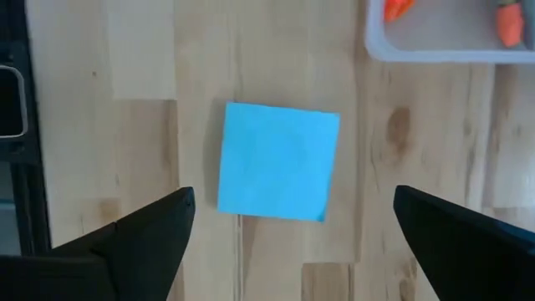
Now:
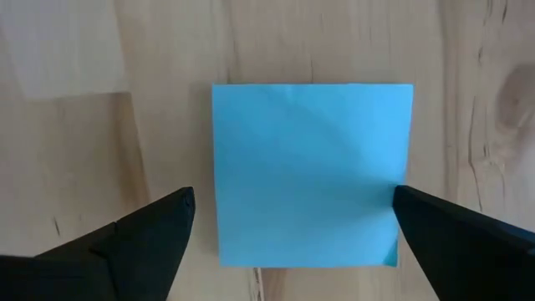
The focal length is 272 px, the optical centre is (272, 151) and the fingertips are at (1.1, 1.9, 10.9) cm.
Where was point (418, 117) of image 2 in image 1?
[342, 132]
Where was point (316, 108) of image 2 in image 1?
[284, 121]
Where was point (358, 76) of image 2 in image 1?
[310, 105]
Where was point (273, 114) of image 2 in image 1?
[259, 121]
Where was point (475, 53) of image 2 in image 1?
[374, 98]
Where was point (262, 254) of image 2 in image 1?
[244, 205]
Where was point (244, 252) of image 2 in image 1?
[233, 206]
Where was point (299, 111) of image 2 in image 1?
[275, 122]
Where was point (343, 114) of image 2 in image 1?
[299, 126]
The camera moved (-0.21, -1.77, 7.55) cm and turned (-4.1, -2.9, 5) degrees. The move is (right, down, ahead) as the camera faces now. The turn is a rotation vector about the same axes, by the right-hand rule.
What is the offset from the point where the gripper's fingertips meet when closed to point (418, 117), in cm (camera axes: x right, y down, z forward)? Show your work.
Same point in image 1: (342, 132)
Lens distortion: small
With the camera's turn undone = (342, 132) rotated by (4.1, 2.9, -5) degrees = (355, 105)
Shift in x = 355 - 418 = -63 px
Pixels from centre = 355 - 272 = 83 px
Depth = (focal length × move right - pixels from centre × move ahead) / shift = (272 × (-0.21) - 83 × 7.55) / (-63) = (-57.12 - 626.65) / (-63) = -683.77 / (-63) = 10.9 cm
Right of the camera = (x - centre x) × depth / focal length = (418 - 272) × 10.9 / 272 = 5.9 cm
Down from the camera = (y - centre y) × depth / focal length = (117 - 151) × 10.9 / 272 = -1.4 cm
From the fingertips = (right, down, depth) - fingertips = (5.9, -1.4, 10.9) - (1.1, 1.9, 10.9) = (4.8, -3.3, 0.0) cm
If I closed now, would that point be between the fingertips? no
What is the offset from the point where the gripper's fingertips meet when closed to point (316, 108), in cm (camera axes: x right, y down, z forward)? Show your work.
Same point in image 1: (284, 121)
Lens distortion: small
With the camera's turn undone = (284, 121) rotated by (4.1, 2.9, -5) degrees = (294, 99)
Shift in x = 294 - 316 = -22 px
Pixels from centre = 294 - 272 = 22 px
Depth = (focal length × move right - pixels from centre × move ahead) / shift = (272 × (-0.21) - 22 × 7.55) / (-22) = (-57.12 - 166.1) / (-22) = -223.22 / (-22) = 10.1 cm
Right of the camera = (x - centre x) × depth / focal length = (316 - 272) × 10.1 / 272 = 1.6 cm
Down from the camera = (y - centre y) × depth / focal length = (108 - 151) × 10.1 / 272 = -1.6 cm
From the fingertips = (right, down, depth) - fingertips = (1.6, -1.6, 10.1) - (1.1, 1.9, 10.9) = (0.5, -3.5, -0.8) cm
If I closed now, would that point be between the fingertips? no
